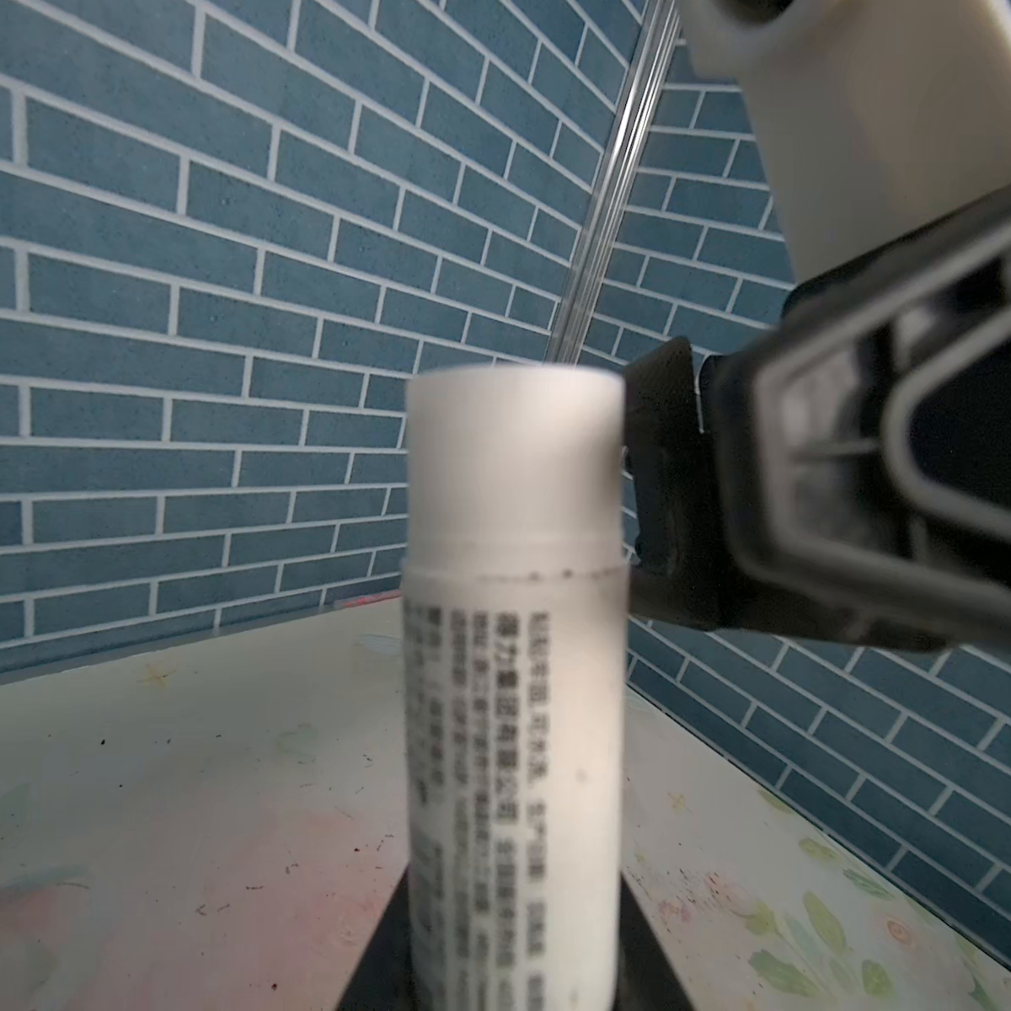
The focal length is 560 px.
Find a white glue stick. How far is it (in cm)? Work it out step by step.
Position in the image: (513, 563)
Edges: (406, 688), (623, 688)
Apparent span = 623 - 406 = 217 px
True span ≈ 2.2 cm
Distance = focal length * true span / apparent span = 560 * 2.2 / 217 = 5.7 cm
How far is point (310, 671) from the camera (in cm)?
55.3
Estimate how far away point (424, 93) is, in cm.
50.3
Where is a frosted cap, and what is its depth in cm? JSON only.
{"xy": [513, 433], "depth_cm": 5.2}
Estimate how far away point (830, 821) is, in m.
0.643
